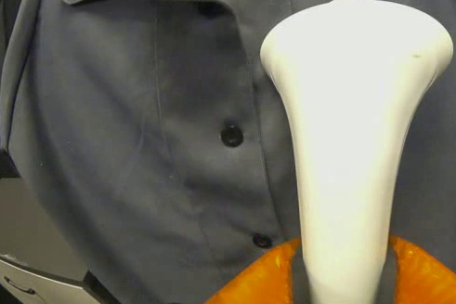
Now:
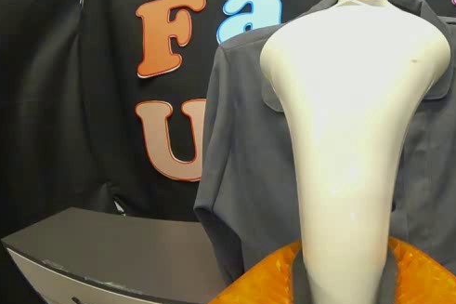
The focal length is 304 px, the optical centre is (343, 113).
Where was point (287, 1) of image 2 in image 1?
out of view
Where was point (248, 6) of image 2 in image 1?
out of view
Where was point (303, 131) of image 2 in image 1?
moved
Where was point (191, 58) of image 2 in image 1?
out of view
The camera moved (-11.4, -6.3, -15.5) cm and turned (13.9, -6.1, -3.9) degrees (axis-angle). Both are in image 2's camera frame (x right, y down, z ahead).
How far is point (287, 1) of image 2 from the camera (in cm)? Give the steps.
In image 1: out of view, so can't triangulate
Depth: about 96.2 cm
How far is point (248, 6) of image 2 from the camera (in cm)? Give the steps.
In image 1: out of view, so can't triangulate
Depth: about 95.1 cm
